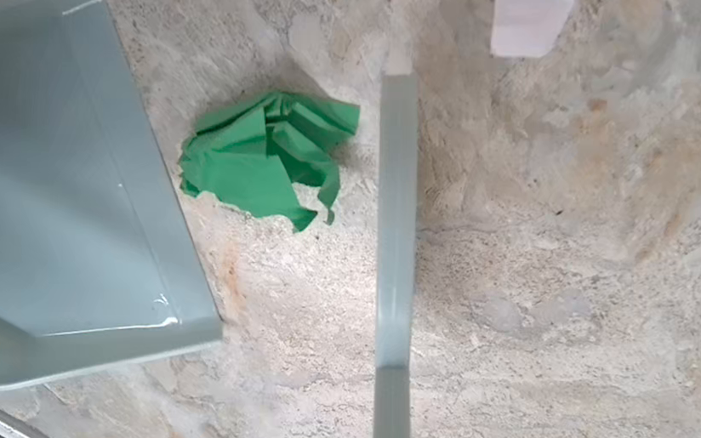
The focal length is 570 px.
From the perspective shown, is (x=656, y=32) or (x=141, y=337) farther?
(x=141, y=337)

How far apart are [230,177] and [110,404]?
0.140 meters

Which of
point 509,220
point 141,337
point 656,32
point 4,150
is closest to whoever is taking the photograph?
point 656,32

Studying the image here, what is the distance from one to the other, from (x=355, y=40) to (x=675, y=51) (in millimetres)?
101

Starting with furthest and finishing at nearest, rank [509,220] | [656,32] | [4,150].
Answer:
[4,150] > [509,220] > [656,32]

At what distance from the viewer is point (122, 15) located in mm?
209

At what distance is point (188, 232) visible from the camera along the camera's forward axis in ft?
0.763

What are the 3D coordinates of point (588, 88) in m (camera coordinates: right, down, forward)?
(0.078, -0.038, 0.193)

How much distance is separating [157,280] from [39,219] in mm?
51

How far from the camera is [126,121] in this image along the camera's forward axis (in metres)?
0.221

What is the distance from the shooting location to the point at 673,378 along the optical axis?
0.221 metres

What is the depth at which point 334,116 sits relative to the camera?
20.7 centimetres

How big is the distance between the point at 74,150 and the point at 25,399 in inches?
5.03

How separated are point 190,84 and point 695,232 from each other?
0.185m

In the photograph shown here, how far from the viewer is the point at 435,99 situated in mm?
201

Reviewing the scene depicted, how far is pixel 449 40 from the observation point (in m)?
0.195

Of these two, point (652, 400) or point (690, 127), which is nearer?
point (690, 127)

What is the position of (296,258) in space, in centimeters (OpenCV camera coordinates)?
(-2.1, 1.7, 22.9)

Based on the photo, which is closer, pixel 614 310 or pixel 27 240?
pixel 614 310

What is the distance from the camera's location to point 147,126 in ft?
0.723

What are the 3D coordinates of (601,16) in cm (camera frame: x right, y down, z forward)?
(7.8, -5.6, 18.6)

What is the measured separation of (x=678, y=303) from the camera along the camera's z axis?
0.211 meters

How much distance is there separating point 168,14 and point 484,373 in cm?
17.2
